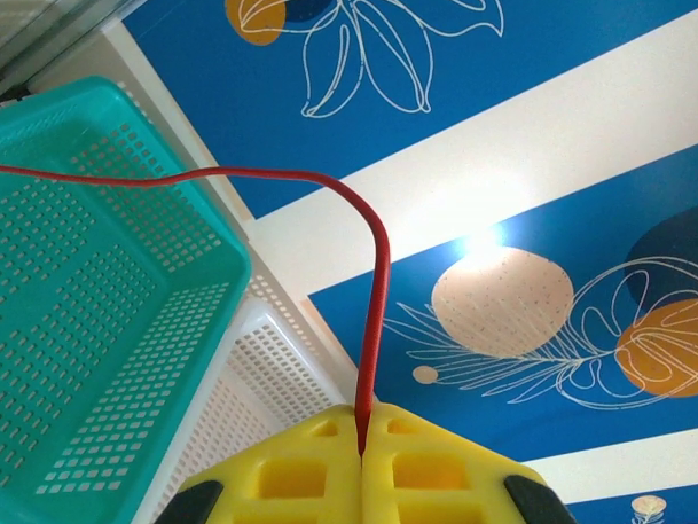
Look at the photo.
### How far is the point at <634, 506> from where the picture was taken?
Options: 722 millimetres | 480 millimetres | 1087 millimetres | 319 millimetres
722 millimetres

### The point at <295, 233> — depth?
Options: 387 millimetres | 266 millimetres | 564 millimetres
564 millimetres

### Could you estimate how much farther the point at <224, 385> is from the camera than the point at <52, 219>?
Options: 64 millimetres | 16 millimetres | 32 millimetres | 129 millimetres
129 millimetres

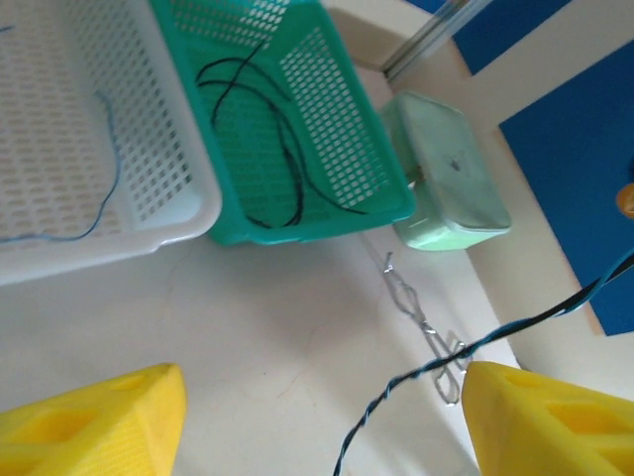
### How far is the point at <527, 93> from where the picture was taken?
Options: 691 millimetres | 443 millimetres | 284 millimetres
691 millimetres

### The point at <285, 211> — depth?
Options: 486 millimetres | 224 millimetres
486 millimetres

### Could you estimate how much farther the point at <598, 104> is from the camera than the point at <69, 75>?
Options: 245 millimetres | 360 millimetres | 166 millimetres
245 millimetres

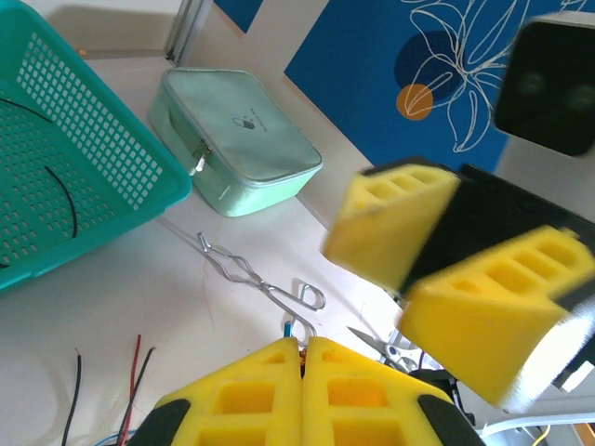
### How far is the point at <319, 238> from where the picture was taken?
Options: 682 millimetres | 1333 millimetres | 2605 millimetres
682 millimetres

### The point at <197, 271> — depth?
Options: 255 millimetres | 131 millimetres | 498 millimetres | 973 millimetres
498 millimetres

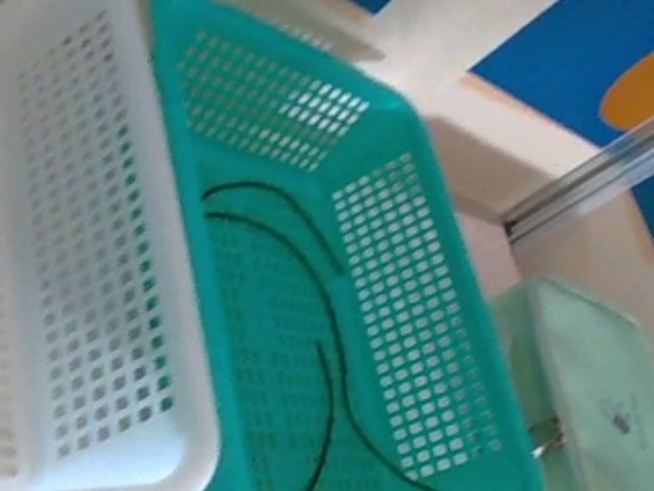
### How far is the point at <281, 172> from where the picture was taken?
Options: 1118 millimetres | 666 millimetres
666 millimetres

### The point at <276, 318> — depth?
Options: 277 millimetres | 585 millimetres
585 millimetres

